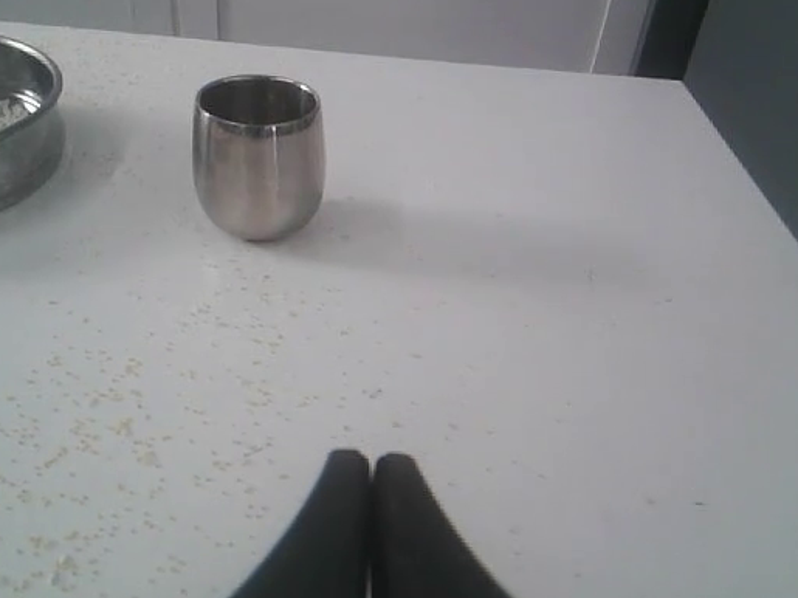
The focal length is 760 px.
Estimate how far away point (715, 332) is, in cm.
41.4
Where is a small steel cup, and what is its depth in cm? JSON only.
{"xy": [257, 149], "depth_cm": 40.8}
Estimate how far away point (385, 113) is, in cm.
61.2
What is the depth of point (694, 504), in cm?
32.2
